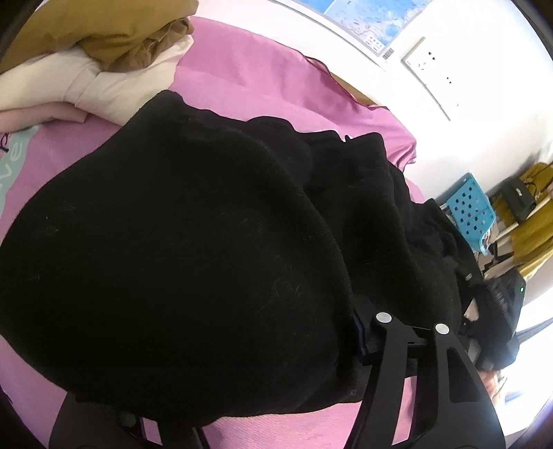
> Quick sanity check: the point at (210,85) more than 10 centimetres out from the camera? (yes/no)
Yes
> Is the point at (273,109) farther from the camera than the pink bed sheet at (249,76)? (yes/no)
No
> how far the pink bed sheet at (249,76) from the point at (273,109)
12.2 centimetres
